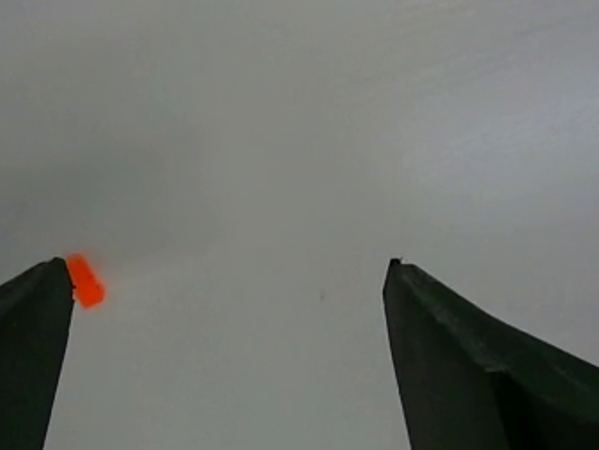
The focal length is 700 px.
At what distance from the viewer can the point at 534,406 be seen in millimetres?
74

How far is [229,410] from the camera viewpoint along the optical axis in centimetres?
35.7

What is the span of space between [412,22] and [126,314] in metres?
0.184

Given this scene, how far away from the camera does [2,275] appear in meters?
0.307

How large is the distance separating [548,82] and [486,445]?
25.5 cm

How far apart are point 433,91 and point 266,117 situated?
73mm

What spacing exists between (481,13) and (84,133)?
175mm

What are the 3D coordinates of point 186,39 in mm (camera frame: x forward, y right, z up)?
(277, -46, 75)

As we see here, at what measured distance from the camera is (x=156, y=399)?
13.69 inches

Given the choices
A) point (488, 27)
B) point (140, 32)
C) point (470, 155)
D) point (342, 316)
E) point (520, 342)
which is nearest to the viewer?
point (520, 342)

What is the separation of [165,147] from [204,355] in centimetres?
10.8

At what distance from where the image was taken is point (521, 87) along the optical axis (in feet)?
1.015

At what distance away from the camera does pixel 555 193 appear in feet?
1.095

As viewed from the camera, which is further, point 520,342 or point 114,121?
point 114,121

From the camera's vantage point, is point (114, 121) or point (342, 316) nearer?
point (114, 121)

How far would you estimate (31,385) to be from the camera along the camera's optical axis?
0.122 m

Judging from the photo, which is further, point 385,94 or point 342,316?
point 342,316

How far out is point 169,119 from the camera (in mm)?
289

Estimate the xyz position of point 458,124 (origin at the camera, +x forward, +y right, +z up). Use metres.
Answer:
(0.312, 0.070, 0.045)

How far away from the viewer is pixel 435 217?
0.329 meters

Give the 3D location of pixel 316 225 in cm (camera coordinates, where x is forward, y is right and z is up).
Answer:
(32.1, 0.7, 0.0)

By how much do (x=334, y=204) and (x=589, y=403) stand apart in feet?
0.807

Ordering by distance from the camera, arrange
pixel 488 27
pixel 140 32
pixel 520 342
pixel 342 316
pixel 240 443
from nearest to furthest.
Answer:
pixel 520 342
pixel 140 32
pixel 488 27
pixel 342 316
pixel 240 443
